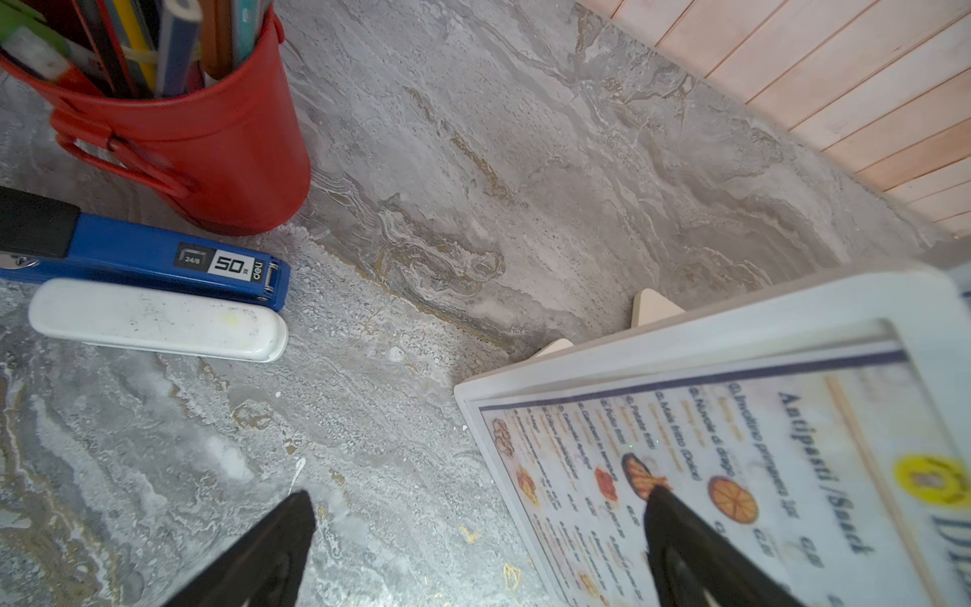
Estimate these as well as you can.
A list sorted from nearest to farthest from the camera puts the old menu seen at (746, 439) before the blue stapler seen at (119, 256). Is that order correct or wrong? correct
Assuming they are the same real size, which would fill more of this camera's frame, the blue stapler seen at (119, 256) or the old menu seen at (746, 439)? the old menu
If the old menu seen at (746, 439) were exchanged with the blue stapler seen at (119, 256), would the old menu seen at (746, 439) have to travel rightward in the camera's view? no
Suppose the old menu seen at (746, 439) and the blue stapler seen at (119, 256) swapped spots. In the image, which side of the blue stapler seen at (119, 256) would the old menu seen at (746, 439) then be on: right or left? left
